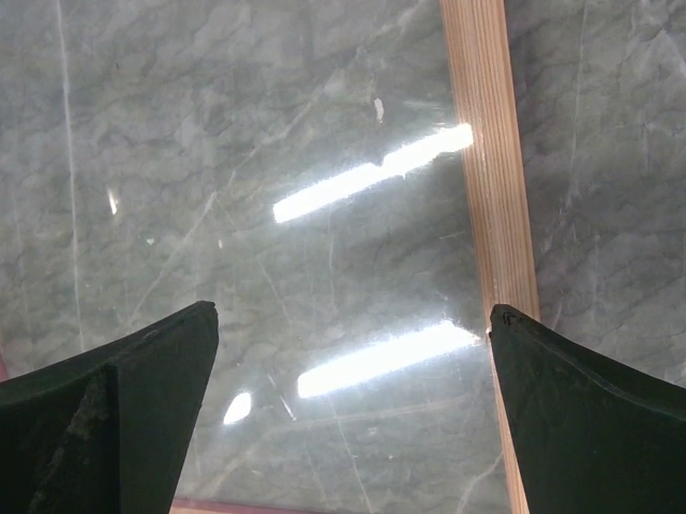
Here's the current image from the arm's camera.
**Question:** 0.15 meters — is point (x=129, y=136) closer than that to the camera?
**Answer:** No.

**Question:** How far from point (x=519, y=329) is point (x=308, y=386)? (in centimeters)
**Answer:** 12.4 centimeters.

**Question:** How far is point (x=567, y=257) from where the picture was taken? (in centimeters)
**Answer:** 16.3 centimeters.

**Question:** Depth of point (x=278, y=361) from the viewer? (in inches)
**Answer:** 8.7 inches.

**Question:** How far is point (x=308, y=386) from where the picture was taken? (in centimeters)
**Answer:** 21.9 centimeters.

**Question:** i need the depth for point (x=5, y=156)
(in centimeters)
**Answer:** 25.2 centimeters.

